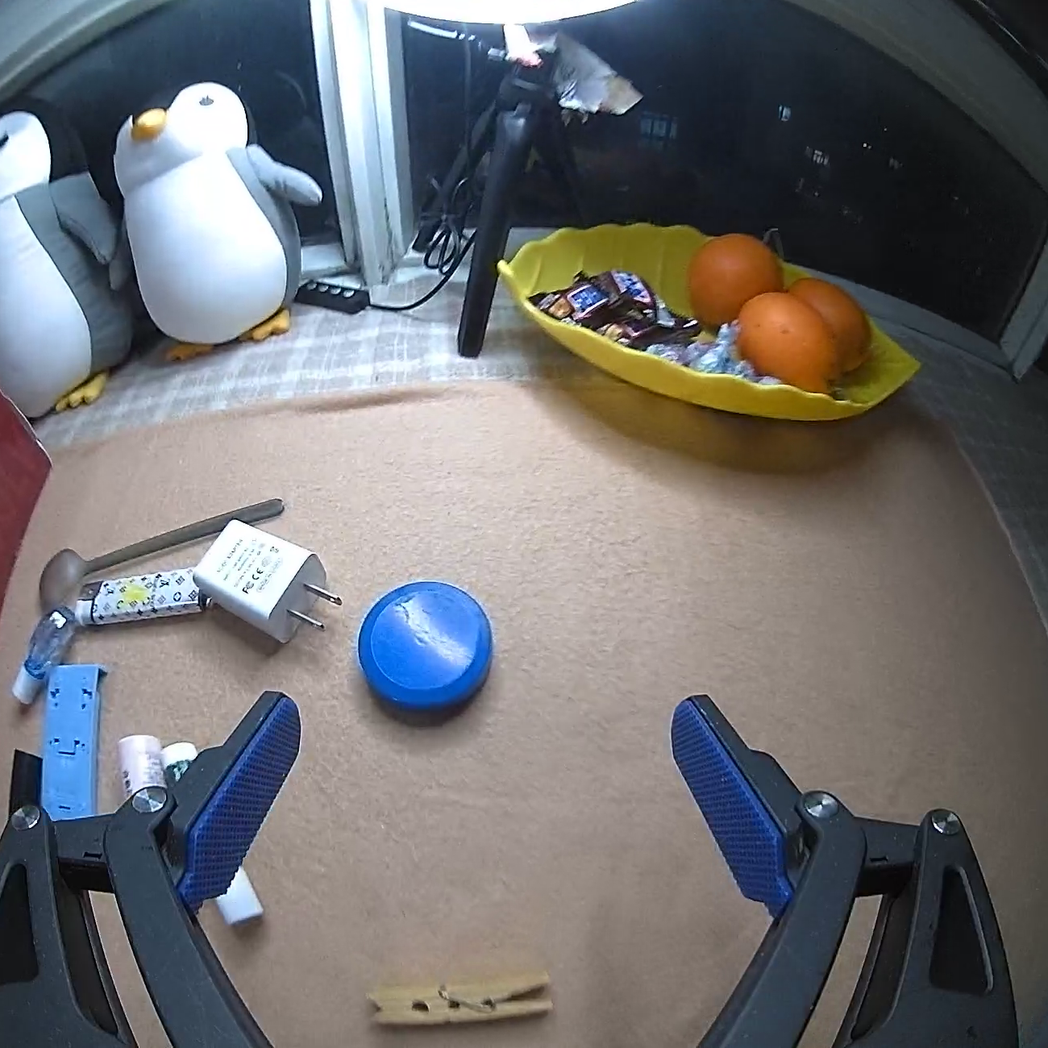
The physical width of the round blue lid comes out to 2.0 inches.
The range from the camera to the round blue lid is 7.0 inches.
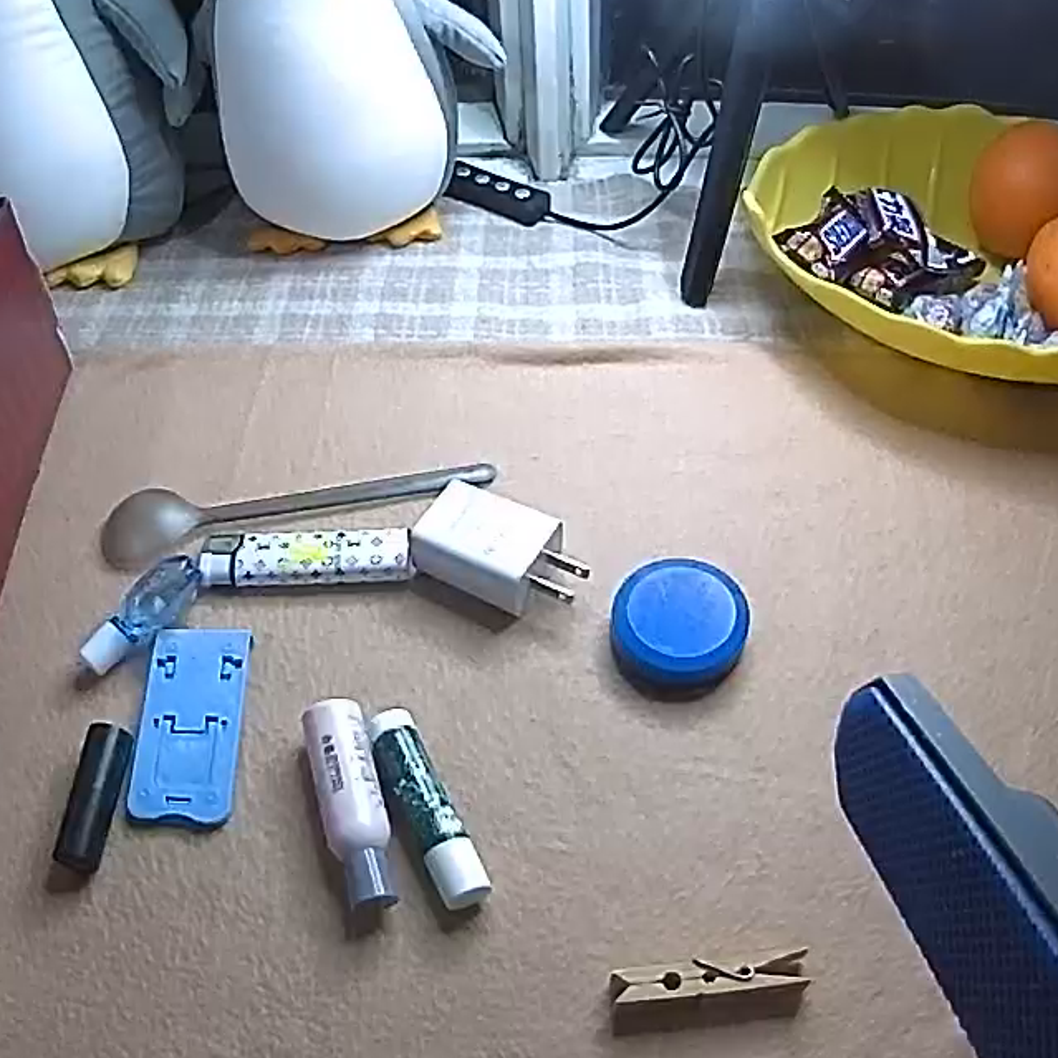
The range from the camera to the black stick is 12.5 inches.
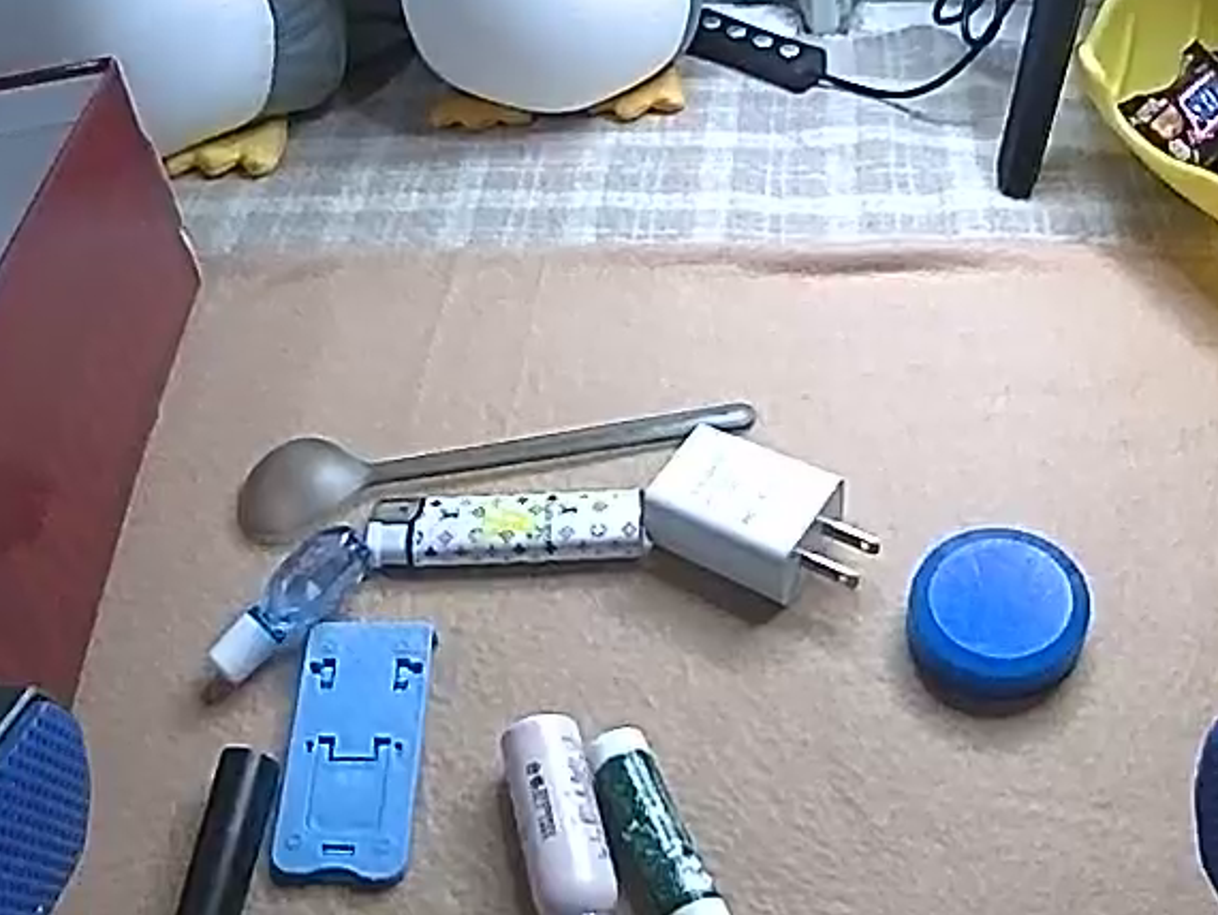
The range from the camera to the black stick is 12.2 inches.
